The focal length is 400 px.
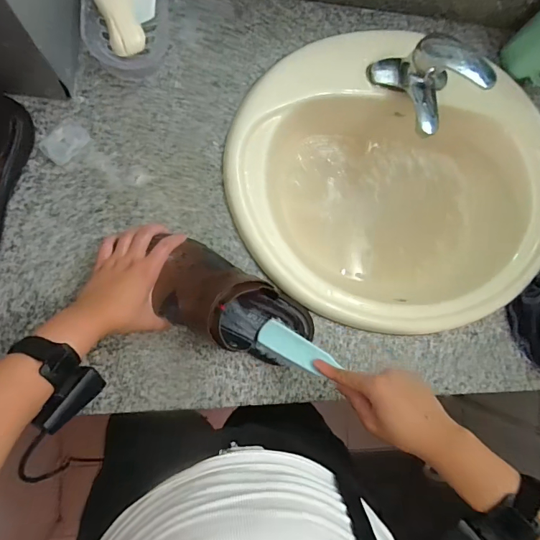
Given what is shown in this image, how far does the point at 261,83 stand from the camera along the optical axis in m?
0.580

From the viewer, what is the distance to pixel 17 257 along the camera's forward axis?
0.510m

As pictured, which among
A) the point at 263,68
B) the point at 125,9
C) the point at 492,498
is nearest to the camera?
the point at 492,498

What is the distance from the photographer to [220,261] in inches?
20.61

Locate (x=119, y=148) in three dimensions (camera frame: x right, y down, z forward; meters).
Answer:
(-0.203, -0.165, 0.544)

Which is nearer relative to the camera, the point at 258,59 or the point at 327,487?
the point at 327,487

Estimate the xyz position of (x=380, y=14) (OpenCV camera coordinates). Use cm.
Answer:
(17.0, -39.3, 61.9)

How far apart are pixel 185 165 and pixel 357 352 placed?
362 millimetres

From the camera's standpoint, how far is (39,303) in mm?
510

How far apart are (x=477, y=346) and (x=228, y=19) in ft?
2.003

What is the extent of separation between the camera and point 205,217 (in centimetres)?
55.9

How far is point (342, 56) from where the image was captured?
23.62 inches

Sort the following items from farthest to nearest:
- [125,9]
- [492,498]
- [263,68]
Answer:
[263,68] → [125,9] → [492,498]

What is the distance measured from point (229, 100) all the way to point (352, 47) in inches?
8.17

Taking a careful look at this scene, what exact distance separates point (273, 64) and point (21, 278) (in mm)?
453

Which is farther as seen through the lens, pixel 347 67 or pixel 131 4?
pixel 347 67

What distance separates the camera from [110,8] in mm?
500

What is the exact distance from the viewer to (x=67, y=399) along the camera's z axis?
393 mm

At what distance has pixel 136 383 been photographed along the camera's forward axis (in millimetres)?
527

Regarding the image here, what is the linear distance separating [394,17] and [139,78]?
40.0 cm

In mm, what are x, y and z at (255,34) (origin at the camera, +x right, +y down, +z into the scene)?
(-20, -342, 585)

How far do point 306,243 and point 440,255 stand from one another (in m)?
0.230
